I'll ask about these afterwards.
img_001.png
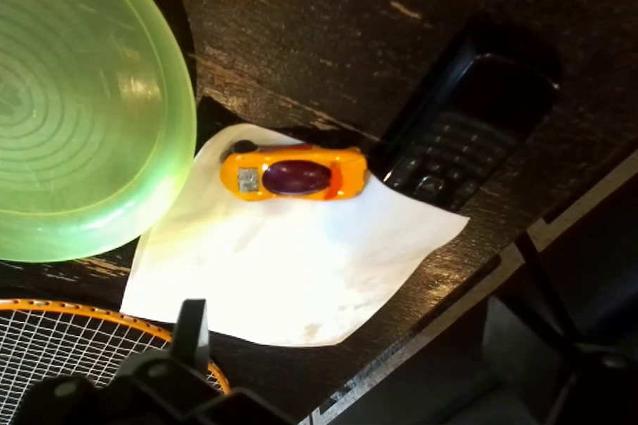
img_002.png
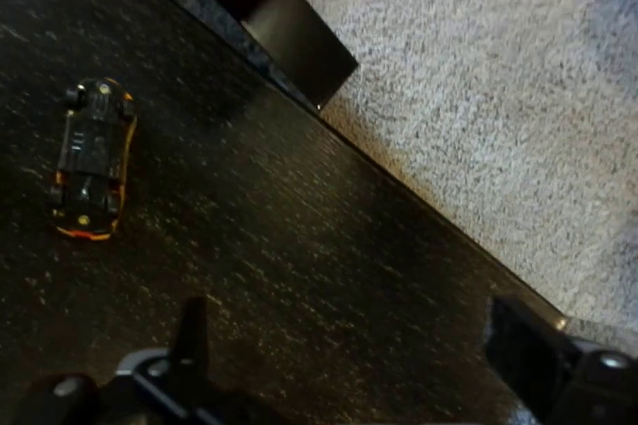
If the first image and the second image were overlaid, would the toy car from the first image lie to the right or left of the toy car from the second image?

Right.

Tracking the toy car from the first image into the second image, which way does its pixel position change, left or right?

Left.

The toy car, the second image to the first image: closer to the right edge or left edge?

Right edge.

